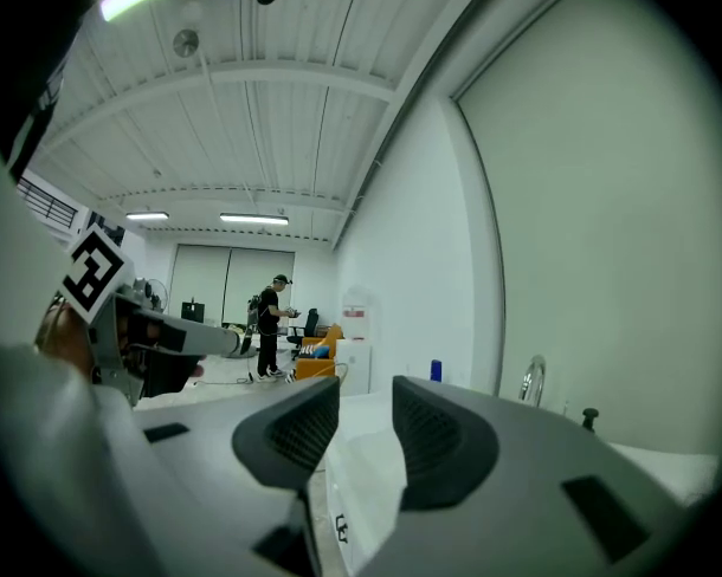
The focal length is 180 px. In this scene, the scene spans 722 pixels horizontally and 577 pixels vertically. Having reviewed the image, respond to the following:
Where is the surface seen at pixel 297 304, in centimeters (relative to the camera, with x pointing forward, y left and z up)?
(409.9, 150.2, -38.1)

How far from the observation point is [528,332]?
0.475 m

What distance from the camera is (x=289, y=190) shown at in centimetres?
248.4

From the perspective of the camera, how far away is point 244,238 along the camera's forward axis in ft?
12.976

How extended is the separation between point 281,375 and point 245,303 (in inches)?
90.29

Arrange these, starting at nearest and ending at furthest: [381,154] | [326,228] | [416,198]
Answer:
[416,198], [381,154], [326,228]

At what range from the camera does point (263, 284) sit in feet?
13.347

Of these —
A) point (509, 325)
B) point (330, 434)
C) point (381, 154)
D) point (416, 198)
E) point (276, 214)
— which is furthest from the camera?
point (276, 214)

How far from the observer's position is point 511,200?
55.4 cm

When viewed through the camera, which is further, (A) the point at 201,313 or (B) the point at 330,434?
(A) the point at 201,313

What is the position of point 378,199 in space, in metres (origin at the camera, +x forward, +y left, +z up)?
(1.761, -0.180, 0.945)

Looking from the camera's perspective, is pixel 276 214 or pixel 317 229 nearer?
pixel 276 214

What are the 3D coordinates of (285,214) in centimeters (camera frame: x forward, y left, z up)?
(318.6, 146.8, 143.9)

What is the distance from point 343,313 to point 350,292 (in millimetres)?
200

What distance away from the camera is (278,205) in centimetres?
257.4

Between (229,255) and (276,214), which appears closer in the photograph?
(276,214)

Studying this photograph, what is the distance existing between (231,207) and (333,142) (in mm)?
2430

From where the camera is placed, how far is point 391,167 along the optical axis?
4.794 ft

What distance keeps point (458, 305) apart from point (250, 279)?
4.575m

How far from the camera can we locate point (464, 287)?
63.0cm

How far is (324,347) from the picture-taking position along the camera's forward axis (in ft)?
8.811

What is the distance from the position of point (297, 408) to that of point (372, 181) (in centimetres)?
242.9

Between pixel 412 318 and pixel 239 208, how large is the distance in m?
3.526
